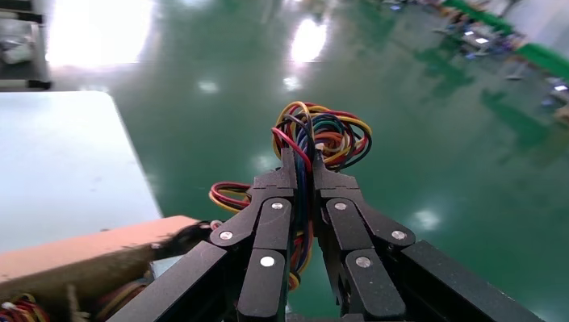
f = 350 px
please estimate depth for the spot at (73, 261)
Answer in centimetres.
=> 39.2
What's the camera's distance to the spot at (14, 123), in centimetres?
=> 83.3
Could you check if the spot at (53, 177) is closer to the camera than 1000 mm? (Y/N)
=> Y
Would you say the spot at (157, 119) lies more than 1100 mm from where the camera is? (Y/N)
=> Y
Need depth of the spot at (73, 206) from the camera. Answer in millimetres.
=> 732
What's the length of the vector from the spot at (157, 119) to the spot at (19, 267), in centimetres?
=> 176.0
